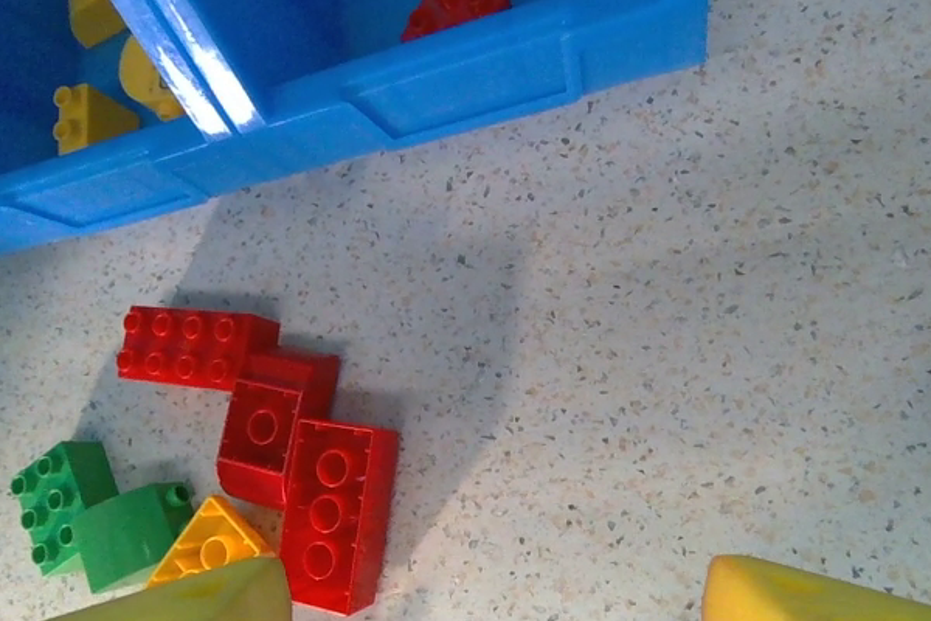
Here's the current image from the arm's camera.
Suppose the image is mirrored across its horizontal midline. Is the green lego @ (69, 480) then right or left of centre? Left.
If you stood in front of the camera looking at it, would the green lego @ (69, 480) be on your left? No.
